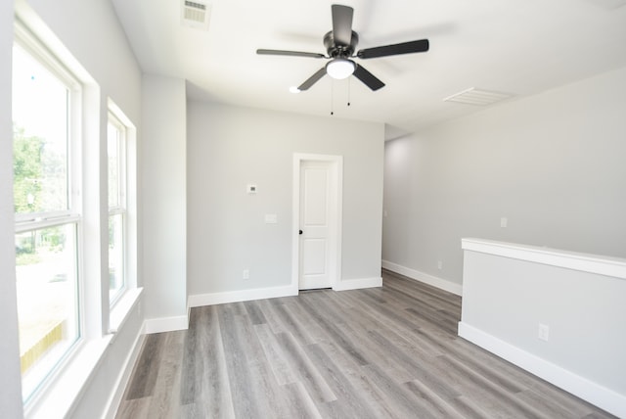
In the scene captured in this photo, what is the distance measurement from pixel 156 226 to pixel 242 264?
4.33ft

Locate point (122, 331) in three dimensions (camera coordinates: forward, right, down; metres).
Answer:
(2.20, -1.48, 0.95)

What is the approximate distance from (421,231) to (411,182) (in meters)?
0.95

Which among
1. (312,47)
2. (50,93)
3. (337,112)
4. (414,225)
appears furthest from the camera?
(414,225)

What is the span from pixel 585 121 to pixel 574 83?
1.43ft

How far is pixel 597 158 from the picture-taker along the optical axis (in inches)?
115

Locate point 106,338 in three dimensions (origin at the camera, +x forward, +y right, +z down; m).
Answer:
(1.79, -1.31, 0.81)

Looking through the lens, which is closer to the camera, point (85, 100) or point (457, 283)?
point (85, 100)

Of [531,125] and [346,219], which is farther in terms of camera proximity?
[346,219]

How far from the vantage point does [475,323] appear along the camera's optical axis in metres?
2.94

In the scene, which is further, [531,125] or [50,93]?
[531,125]

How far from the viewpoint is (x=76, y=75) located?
1.56 meters

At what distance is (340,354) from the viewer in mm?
2693

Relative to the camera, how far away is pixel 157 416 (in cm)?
190

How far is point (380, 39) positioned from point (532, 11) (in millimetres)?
1022

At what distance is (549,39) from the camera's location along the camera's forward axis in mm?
2254

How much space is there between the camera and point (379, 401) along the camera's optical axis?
207cm

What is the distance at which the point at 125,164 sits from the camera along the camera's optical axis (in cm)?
271

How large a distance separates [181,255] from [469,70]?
3.60m

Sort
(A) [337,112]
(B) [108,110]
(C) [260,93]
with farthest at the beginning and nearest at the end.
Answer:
(A) [337,112]
(C) [260,93]
(B) [108,110]

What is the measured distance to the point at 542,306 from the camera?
240 centimetres

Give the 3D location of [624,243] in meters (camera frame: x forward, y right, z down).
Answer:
(2.69, 2.97, 0.32)

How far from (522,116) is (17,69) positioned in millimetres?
4584
